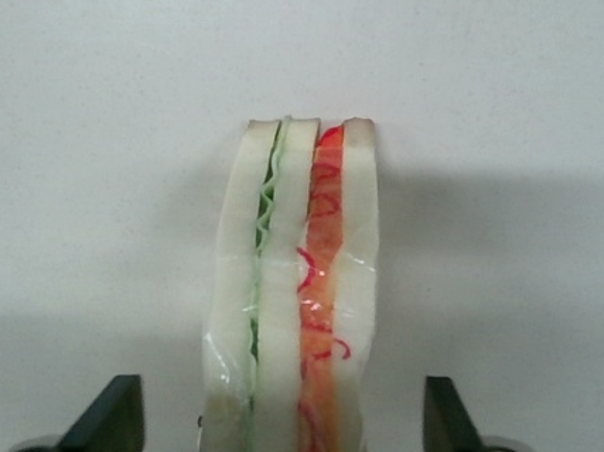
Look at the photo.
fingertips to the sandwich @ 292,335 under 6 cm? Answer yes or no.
yes
